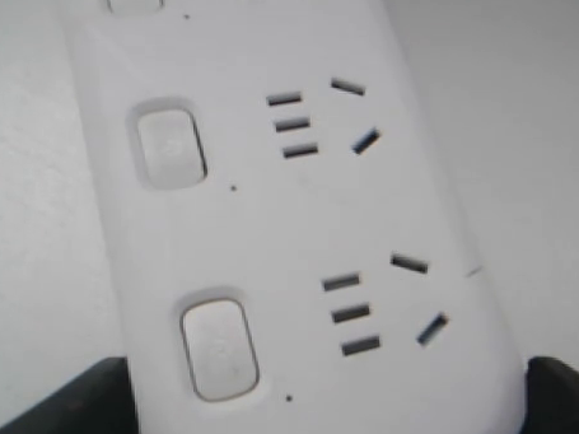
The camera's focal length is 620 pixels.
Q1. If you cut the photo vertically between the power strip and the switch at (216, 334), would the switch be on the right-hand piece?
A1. no

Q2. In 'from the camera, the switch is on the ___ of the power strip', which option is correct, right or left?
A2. left

